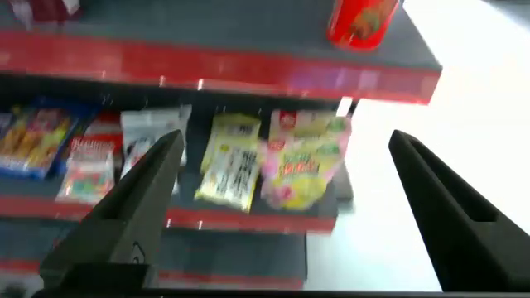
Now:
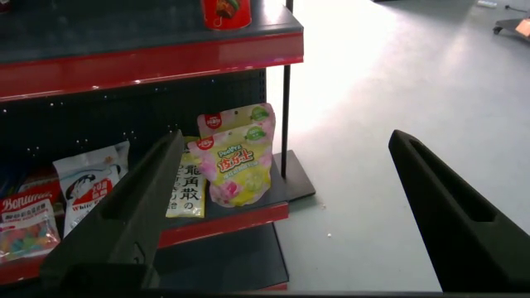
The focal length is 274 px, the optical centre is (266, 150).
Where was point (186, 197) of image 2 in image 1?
[237, 183]
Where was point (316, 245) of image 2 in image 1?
[340, 253]
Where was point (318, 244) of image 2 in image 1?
[342, 253]
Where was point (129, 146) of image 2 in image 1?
[190, 114]
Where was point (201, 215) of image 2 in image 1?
[247, 208]
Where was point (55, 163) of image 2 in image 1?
[122, 114]
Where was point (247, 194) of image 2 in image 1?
[298, 201]
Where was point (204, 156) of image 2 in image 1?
[270, 156]
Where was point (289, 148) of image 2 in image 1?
hidden
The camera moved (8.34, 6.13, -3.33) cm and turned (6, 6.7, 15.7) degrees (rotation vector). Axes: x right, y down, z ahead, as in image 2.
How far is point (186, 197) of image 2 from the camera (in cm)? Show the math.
In image 1: (237, 183)
Lens distortion: small
With the camera's turn undone = (237, 183) rotated by (-6, -6.7, -15.7) degrees = (218, 225)
Disparity in x = 218 − 186 = 32 px
Pixels from centre = 218 − 266 = -48 px
Depth = (focal length × move right − pixels from centre × move ahead) / disparity = (274 × 8.34 − (-48) × (-3.33)) / 32 = (2285.16 − 159.84) / 32 = 2125.32 / 32 = 66.4 cm
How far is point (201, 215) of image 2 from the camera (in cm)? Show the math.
In image 1: (247, 208)
Lens distortion: small
With the camera's turn undone = (247, 208) rotated by (-6, -6.7, -15.7) degrees = (235, 247)
Disparity in x = 235 − 201 = 34 px
Pixels from centre = 235 − 266 = -31 px
Depth = (focal length × move right − pixels from centre × move ahead) / disparity = (274 × 8.34 − (-31) × (-3.33)) / 34 = (2285.16 − 103.23) / 34 = 2181.93 / 34 = 64.2 cm
